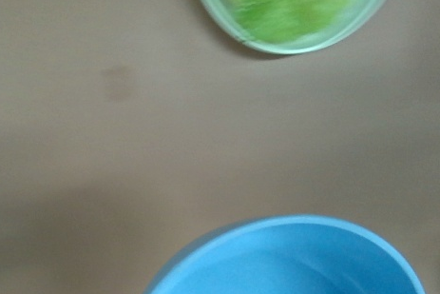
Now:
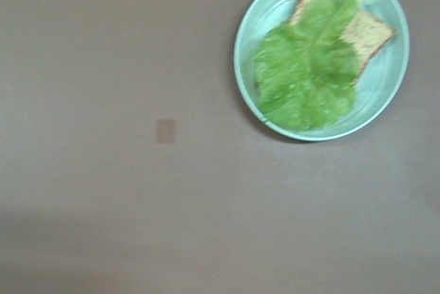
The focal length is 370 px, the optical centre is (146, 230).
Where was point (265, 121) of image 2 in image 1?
[243, 40]
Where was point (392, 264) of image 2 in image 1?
[403, 171]
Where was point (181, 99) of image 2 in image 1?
[127, 36]
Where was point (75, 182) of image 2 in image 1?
[22, 186]
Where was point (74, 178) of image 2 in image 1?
[19, 181]
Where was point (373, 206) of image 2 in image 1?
[378, 113]
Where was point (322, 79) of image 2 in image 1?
out of view
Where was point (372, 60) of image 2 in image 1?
out of view
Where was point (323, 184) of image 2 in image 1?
[322, 101]
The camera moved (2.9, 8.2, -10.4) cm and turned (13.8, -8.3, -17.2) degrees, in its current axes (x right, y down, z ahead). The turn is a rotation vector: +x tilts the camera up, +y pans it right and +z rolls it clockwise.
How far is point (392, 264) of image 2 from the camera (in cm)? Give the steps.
In image 1: (403, 171)
Lens distortion: small
With the camera's turn undone = (403, 171) rotated by (-13.8, 8.3, 17.2) degrees = (490, 357)
Disparity in x = 490 − 392 = 98 px
Pixels from centre = 490 − 146 = 344 px
Depth = (focal length × move right − pixels from centre × move ahead) ÷ disparity = (370 × 2.9 − 344 × (-10.4)) ÷ 98 = (1073 − (-3577.6)) ÷ 98 = 4650.6 ÷ 98 = 47.5 cm
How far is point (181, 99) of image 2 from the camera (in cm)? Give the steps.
In image 1: (127, 36)
Lens distortion: small
With the camera's turn undone = (127, 36) rotated by (-13.8, 8.3, 17.2) degrees = (221, 146)
Disparity in y = 146 − 99 = 47 px
Pixels from centre = 146 − 230 = -84 px
Depth = (focal length × move down − pixels from centre × move ahead) ÷ disparity = (370 × 8.2 − (-84) × (-10.4)) ÷ 47 = (3034 − 873.6) ÷ 47 = 2160.4 ÷ 47 = 46.0 cm
